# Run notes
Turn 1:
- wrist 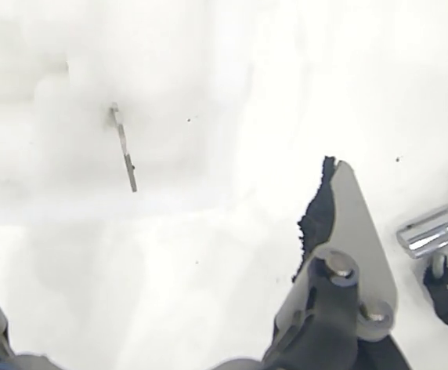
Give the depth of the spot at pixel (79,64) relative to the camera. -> 12.9 centimeters.
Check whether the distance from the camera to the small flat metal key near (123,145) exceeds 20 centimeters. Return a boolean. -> False
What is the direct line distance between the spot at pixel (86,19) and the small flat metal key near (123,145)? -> 5.3 centimeters.
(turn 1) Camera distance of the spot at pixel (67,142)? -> 14.5 centimeters.
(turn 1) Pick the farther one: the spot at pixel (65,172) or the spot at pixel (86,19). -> The spot at pixel (65,172).
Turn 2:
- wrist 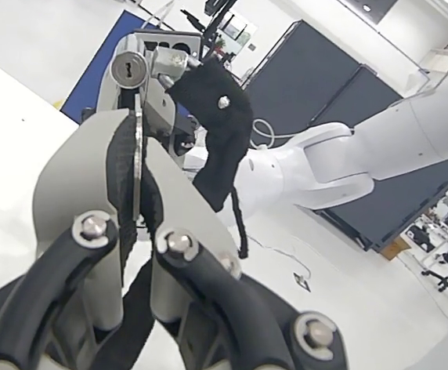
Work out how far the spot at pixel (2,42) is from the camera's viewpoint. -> 246.0 centimeters.
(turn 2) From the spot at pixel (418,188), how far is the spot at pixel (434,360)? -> 485.2 centimeters.
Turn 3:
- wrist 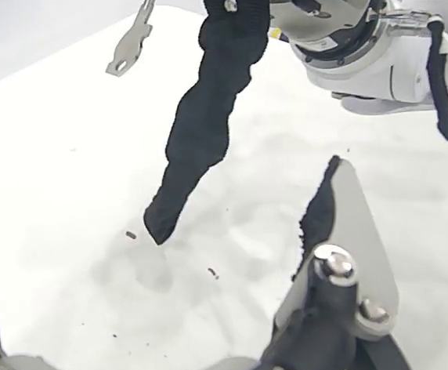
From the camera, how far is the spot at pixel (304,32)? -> 26.0 centimeters.
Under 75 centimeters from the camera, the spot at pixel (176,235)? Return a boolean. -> True
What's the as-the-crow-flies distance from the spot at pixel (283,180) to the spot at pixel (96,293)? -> 24.1 centimeters.
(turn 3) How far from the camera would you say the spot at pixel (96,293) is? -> 30.5 centimeters.
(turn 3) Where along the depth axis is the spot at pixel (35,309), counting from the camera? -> 28.2 centimeters.
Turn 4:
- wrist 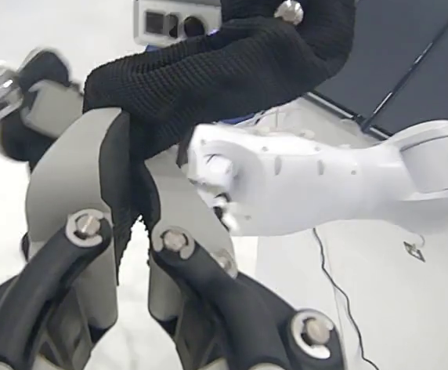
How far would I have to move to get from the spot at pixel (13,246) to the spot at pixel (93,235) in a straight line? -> 35.4 centimeters.
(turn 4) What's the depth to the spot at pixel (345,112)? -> 423.5 centimeters.
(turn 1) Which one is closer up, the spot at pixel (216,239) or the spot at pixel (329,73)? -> The spot at pixel (329,73).
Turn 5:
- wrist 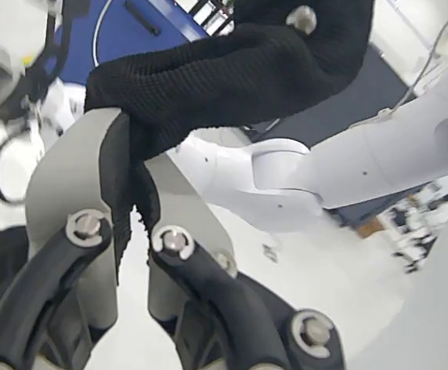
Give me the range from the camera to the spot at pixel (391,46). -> 720.9 centimeters.
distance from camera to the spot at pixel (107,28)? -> 105.4 centimeters.
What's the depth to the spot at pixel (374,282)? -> 470.0 centimeters.
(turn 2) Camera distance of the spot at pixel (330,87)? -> 405.0 centimeters.
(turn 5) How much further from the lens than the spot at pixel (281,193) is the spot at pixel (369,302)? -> 358.9 centimeters.
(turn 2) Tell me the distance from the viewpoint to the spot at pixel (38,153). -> 54.0 centimeters.
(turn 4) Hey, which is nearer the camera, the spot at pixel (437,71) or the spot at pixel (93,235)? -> The spot at pixel (93,235).
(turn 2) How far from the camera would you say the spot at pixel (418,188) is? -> 479.2 centimeters.
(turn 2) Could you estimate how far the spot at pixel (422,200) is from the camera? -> 487.5 centimeters.
